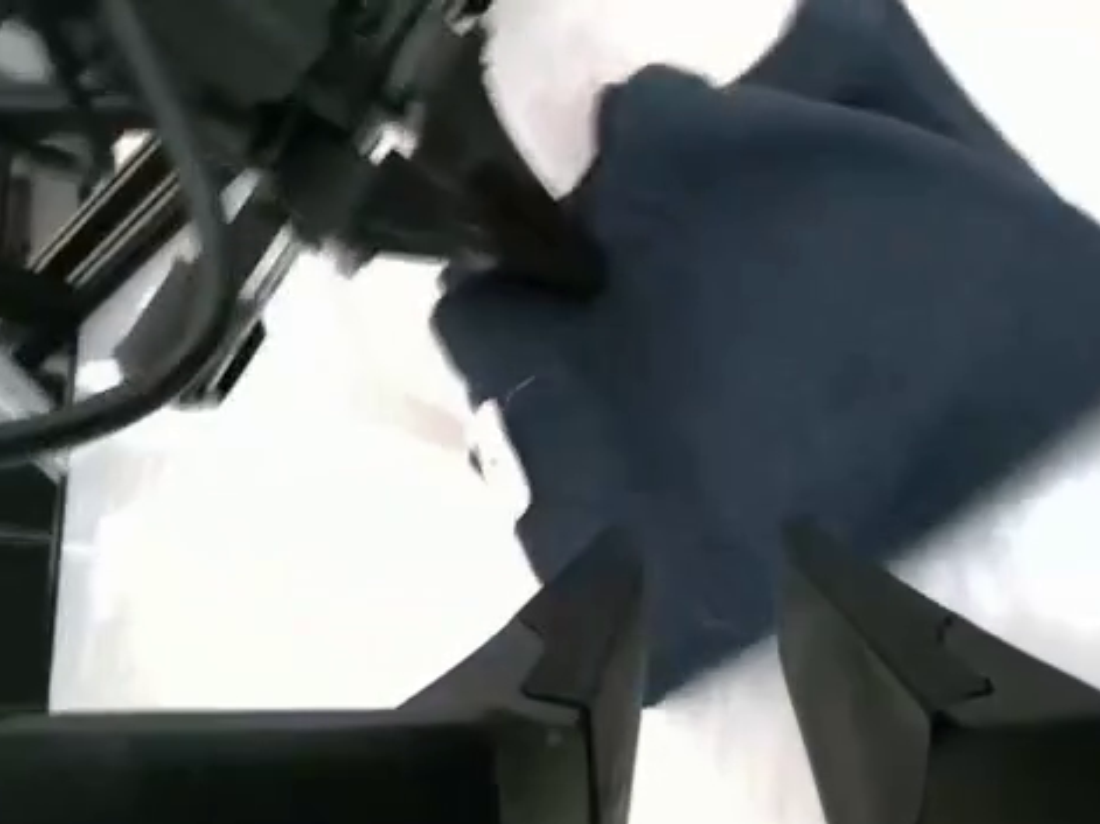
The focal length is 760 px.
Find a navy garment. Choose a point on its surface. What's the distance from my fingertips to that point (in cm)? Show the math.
Where the fingertips would meet: pixel (704, 552), depth ~ 10.9 cm
Navy garment: pixel (869, 316), depth ~ 20.2 cm
Ahead = object depth - fingertip depth = 20.2 - 10.9 = 9.3 cm
Right of the fingertips ~ 5.3 cm
Down from the fingertips ~ -4.7 cm
Distance = sqrt(ahead**2 + right**2 + down**2) = sqrt(9.3**2 + 5.3**2 + (-4.7)**2) = 11.7 cm
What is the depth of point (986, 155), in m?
0.201
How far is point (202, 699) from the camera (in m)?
0.330
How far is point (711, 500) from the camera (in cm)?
21.5
